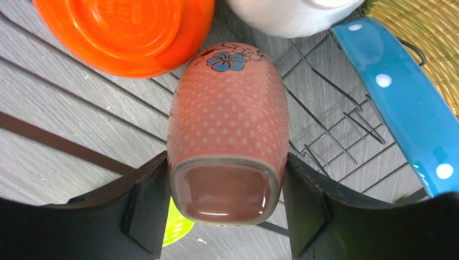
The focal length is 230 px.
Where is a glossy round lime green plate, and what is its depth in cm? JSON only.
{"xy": [179, 226], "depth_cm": 34.3}
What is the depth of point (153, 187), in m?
0.116
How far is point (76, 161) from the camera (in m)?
0.259
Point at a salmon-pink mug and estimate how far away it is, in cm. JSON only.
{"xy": [228, 132], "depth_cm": 10.3}
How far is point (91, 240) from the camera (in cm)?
6.4
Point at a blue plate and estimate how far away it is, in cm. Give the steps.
Location: (419, 119)
Opposite edges: (381, 117), (433, 86)
Span in the image = sqrt((433 - 381)^2 + (117 - 86)^2) = 61 px
Actual span: about 2.8 cm
Distance from the camera = focal length * actual span / span in the image = 230 * 2.8 / 61 = 10.6 cm
